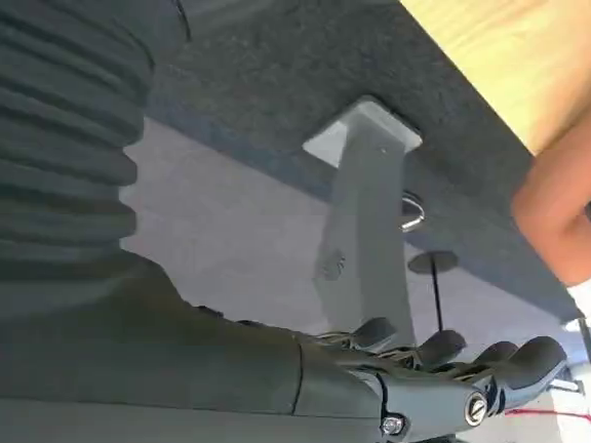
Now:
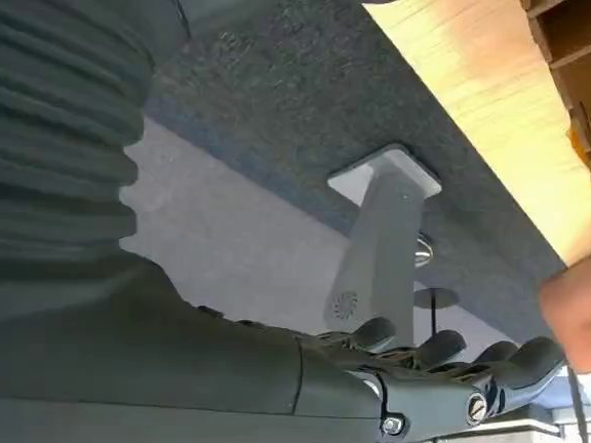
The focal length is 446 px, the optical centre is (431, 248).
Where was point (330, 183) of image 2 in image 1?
[306, 147]
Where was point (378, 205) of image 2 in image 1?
[355, 164]
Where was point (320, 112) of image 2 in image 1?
[282, 69]
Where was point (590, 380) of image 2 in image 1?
[580, 292]
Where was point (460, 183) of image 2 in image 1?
[441, 131]
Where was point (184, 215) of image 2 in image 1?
[165, 202]
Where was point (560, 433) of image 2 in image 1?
[580, 390]
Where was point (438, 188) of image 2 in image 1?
[419, 139]
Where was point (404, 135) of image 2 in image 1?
[375, 85]
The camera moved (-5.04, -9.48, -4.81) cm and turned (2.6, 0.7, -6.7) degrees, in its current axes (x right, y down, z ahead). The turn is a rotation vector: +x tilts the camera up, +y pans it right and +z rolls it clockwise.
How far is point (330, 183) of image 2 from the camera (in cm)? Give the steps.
Same point in image 1: (306, 147)
Lens distortion: small
With the camera's turn undone = (306, 147) rotated by (-2.6, -0.7, 6.7) degrees = (313, 154)
Shift in y = 154 - 183 = -29 px
Pixels from centre = 154 - 248 = -94 px
Depth = (focal length * move down - pixels from centre * move ahead) / shift = (446 * (-9.48) - (-94) * (-4.81)) / (-29) = (-4228.08 - 452.14) / (-29) = -4680.22 / (-29) = 161.4 cm
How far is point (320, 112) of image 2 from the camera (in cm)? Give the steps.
Same point in image 1: (282, 69)
Lens distortion: small
With the camera's turn undone = (282, 69) rotated by (-2.6, -0.7, 6.7) degrees = (299, 75)
Shift in y = 75 - 112 = -37 px
Pixels from centre = 75 - 248 = -173 px
Depth = (focal length * move down - pixels from centre * move ahead) / shift = (446 * (-9.48) - (-173) * (-4.81)) / (-37) = (-4228.08 - 832.13) / (-37) = -5060.21 / (-37) = 136.8 cm
